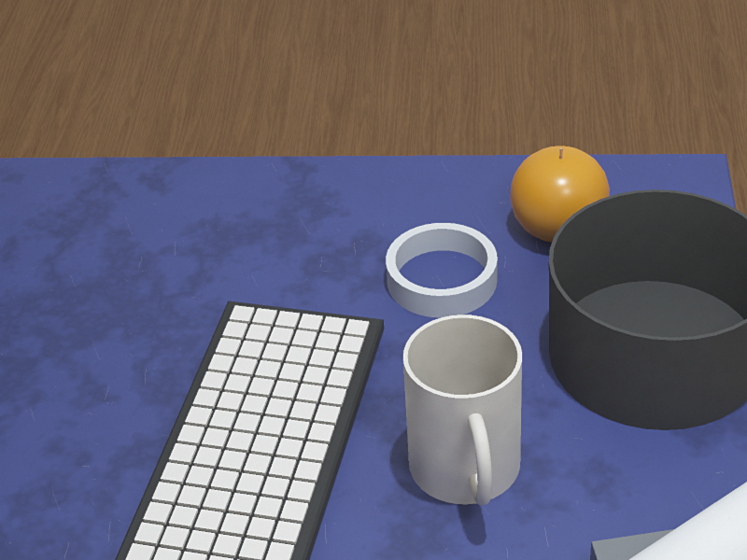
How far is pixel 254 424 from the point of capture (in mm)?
1168

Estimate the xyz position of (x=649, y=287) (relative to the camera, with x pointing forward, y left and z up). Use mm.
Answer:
(1277, -224, -6)

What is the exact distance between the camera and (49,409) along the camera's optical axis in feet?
3.98

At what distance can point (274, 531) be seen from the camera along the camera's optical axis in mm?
1095

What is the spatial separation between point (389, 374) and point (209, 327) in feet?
0.52

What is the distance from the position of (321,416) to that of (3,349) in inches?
11.08

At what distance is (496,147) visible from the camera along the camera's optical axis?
8.885 feet

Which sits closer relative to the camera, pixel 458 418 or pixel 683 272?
pixel 458 418

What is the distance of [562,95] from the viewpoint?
2814 mm

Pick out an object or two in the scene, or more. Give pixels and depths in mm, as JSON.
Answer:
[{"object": "mug", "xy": [463, 423], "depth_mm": 1066}]

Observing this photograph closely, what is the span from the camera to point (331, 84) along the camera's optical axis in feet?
9.44

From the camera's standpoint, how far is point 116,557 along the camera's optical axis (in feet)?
3.56

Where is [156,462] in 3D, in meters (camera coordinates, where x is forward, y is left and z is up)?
(1.167, 0.161, -0.136)

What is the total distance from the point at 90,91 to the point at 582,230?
1839 mm

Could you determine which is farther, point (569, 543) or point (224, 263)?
point (224, 263)

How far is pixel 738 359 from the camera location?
1.13 m

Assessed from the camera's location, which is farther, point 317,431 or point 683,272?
point 683,272

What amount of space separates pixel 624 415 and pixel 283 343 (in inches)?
10.64
